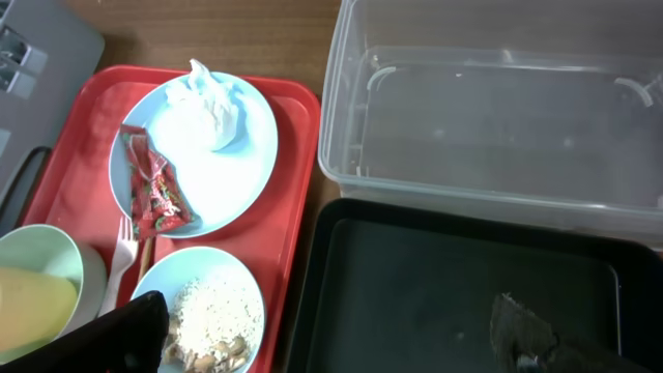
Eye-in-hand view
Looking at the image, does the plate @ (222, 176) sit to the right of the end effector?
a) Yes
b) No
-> b
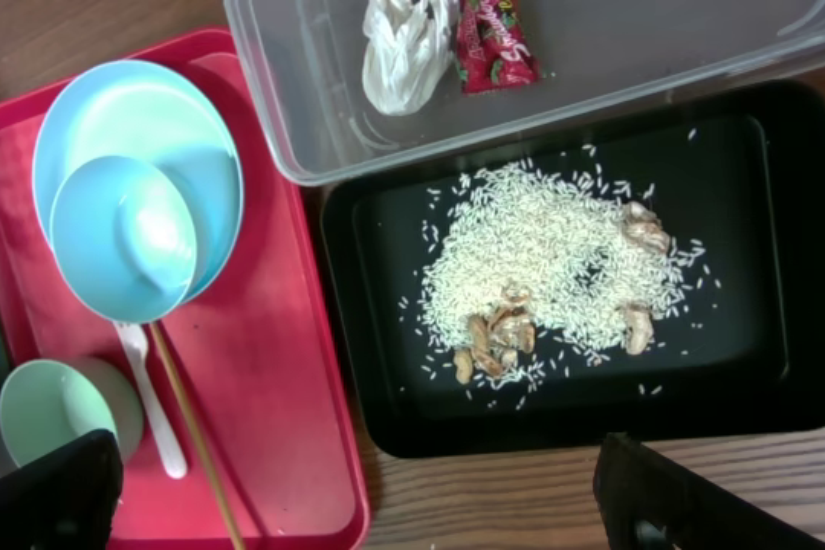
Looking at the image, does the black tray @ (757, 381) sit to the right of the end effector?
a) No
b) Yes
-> b
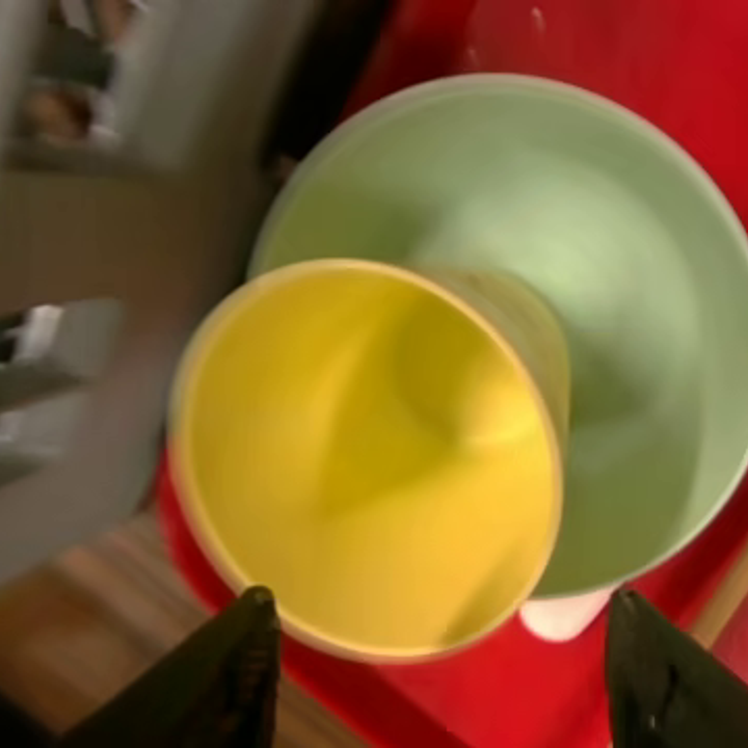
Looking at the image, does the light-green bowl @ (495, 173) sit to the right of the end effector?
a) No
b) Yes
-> b
